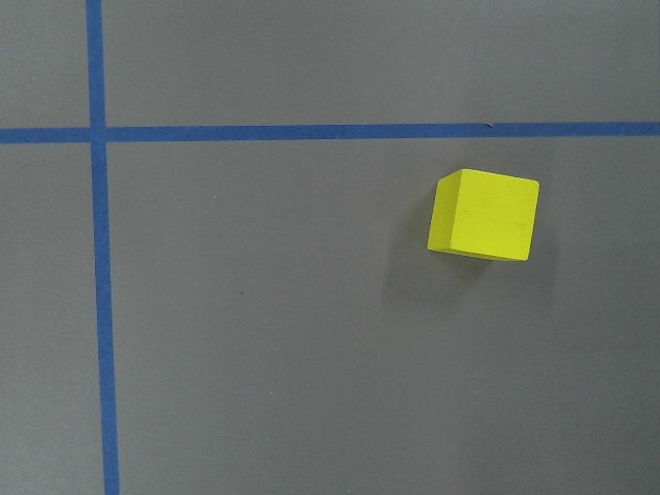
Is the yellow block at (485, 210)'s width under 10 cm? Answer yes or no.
Yes.
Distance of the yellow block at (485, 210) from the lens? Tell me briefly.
Measured from the camera, the yellow block at (485, 210) is 28.8 cm away.
